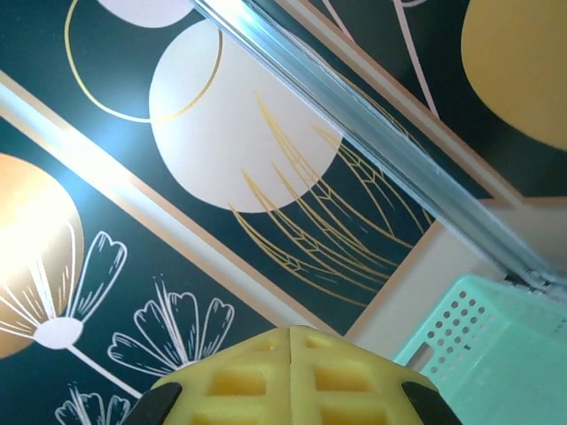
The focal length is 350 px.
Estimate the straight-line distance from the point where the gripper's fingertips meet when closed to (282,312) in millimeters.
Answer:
384

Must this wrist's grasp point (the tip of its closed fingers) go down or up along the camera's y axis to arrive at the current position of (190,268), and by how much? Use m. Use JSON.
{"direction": "down", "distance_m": 0.033}

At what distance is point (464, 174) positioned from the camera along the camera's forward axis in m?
0.414

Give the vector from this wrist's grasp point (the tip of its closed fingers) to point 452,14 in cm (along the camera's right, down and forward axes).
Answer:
(11.6, -17.5, 14.8)

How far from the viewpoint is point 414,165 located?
17.52 inches

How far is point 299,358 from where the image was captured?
0.072m

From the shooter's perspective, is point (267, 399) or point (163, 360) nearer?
point (267, 399)

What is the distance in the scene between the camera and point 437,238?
0.486m

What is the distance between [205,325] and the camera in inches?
17.91

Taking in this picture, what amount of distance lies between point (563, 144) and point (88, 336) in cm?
53.7

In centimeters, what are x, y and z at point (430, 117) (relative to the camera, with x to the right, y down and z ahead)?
(15.4, -10.3, 36.4)

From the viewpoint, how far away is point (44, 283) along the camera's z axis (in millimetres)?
429

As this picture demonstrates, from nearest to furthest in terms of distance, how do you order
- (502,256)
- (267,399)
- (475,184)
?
(267,399) < (475,184) < (502,256)

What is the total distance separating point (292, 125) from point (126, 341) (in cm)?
35.1

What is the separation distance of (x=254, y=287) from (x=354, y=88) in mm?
278

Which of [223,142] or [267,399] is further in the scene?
[223,142]

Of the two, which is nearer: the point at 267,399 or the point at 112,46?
the point at 267,399

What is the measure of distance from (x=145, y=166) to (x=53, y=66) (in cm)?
16.0

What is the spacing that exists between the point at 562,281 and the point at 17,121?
0.692m

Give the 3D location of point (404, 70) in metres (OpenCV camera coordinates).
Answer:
(0.114, -0.138, 0.328)

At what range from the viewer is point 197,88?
439mm

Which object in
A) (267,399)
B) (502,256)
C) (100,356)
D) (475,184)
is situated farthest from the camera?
(502,256)

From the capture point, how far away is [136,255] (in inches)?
17.35

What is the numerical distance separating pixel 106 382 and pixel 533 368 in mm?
490

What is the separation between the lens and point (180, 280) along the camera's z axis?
1.472 feet

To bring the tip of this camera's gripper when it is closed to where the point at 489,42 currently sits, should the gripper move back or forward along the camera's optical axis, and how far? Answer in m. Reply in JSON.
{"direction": "forward", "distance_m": 0.146}

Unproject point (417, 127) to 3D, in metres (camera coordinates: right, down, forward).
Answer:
(0.153, -0.101, 0.396)
